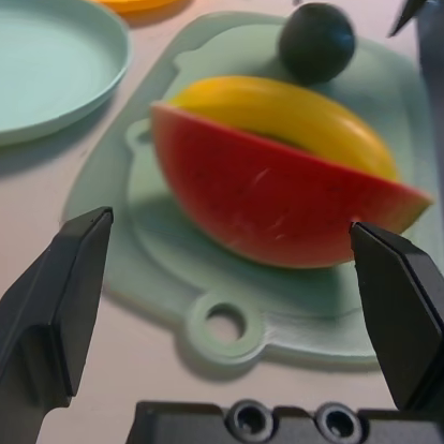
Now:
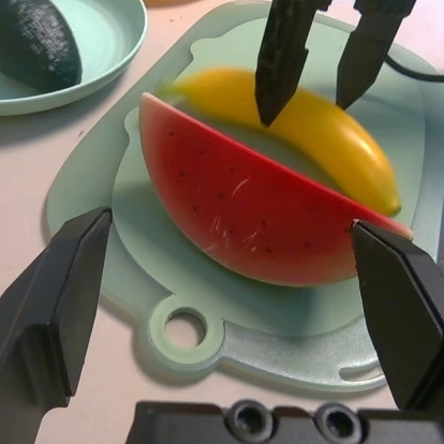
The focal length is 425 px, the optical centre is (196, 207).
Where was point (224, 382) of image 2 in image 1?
[271, 370]
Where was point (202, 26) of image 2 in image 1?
[181, 40]
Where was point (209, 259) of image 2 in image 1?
[233, 254]
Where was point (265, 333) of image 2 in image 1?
[301, 316]
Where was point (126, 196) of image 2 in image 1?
[142, 206]
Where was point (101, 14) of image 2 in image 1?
[82, 40]
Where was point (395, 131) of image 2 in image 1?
[381, 115]
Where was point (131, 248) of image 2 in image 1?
[156, 255]
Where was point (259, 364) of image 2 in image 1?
[301, 347]
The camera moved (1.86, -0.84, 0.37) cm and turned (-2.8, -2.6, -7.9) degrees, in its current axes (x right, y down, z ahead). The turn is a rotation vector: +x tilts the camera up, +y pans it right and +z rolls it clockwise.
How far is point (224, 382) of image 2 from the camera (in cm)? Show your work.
Same point in image 1: (271, 370)
Lens distortion: small
With the camera's turn undone = (271, 370) rotated by (2.8, 2.6, 7.9) degrees = (268, 358)
Shift in x = 268 - 224 = 44 px
Pixels from centre = 268 - 196 = 72 px
Depth = (focal length * move right - pixels from centre * move ahead) / shift = (425 * 1.86 - 72 * 0.37) / 44 = (790.5 - 26.64) / 44 = 763.86 / 44 = 17.4 cm
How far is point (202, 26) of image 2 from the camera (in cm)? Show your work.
Same point in image 1: (181, 40)
Lens distortion: small
With the camera's turn undone = (181, 40) rotated by (2.8, 2.6, 7.9) degrees = (225, 16)
Shift in x = 225 - 202 = 23 px
Pixels from centre = 225 - 196 = 29 px
Depth = (focal length * move right - pixels from centre * move ahead) / shift = (425 * 1.86 - 29 * 0.37) / 23 = (790.5 - 10.73) / 23 = 779.77 / 23 = 33.9 cm
